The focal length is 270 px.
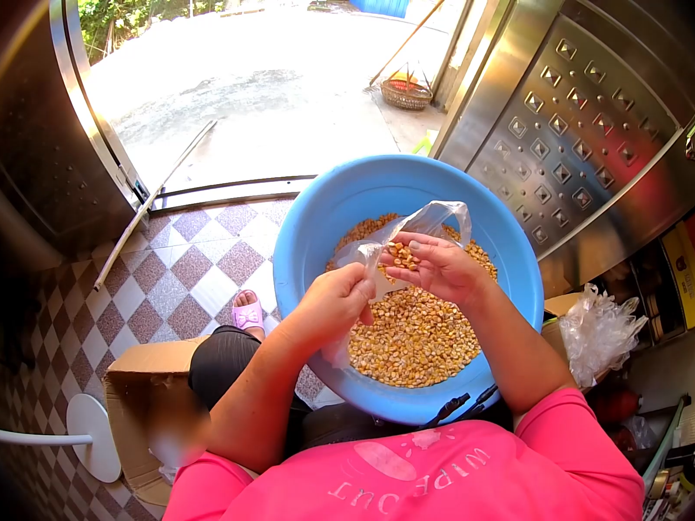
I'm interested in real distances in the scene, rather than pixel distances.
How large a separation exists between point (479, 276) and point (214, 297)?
804mm

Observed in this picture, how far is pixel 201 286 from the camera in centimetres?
82.6

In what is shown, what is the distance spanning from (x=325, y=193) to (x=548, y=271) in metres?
0.851

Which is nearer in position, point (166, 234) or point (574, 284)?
point (574, 284)

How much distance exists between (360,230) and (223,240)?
1.984ft

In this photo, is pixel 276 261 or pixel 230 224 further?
pixel 230 224

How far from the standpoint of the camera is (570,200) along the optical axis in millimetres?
527

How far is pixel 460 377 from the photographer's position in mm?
408

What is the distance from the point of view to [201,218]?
37.07 inches

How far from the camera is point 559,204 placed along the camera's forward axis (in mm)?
563

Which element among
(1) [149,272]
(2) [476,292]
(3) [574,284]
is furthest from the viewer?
(1) [149,272]

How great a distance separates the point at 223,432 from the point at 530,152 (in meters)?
0.881

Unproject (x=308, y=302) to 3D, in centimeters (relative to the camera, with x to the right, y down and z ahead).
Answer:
(-4.0, 4.2, 26.9)

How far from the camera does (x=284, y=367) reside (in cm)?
25.1

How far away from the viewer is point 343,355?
28.3 centimetres

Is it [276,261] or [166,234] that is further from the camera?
[166,234]

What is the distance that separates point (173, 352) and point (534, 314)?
0.737 meters

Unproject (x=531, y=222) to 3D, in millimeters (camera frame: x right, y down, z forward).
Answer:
(566, -120, 674)

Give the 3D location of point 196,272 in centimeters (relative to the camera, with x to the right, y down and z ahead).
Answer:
(-54.2, 3.8, 84.6)

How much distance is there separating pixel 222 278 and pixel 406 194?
2.205 ft

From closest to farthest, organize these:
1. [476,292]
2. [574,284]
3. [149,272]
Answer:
[476,292] < [574,284] < [149,272]

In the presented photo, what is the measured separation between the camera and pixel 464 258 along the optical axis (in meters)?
0.321

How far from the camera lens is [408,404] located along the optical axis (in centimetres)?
28.5
